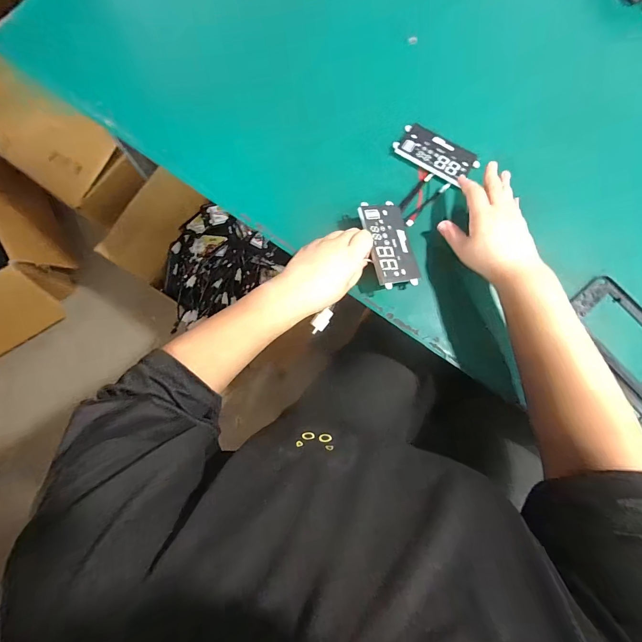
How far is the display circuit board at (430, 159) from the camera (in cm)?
48.4
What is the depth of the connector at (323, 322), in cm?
42.8
